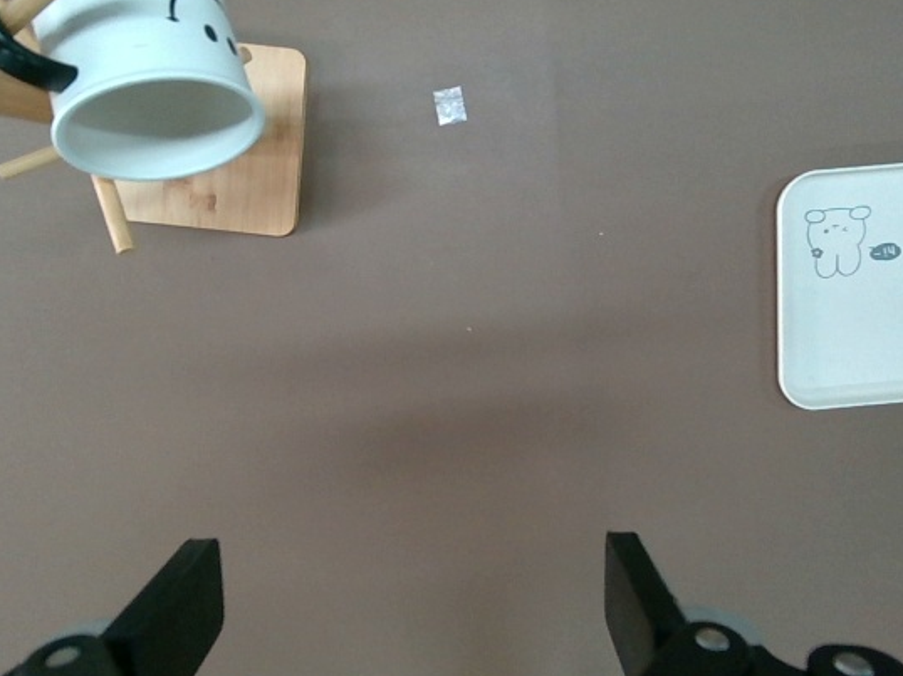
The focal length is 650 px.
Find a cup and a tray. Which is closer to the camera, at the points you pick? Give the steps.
Cup: pixel (141, 69), depth ≈ 27.5 cm
Tray: pixel (883, 245), depth ≈ 58.3 cm
Depths: 27.5 < 58.3
Closer: cup
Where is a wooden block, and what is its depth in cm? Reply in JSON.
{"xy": [249, 195], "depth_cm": 57.0}
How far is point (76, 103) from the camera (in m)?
0.278
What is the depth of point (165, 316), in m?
0.593
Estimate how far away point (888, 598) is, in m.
0.639
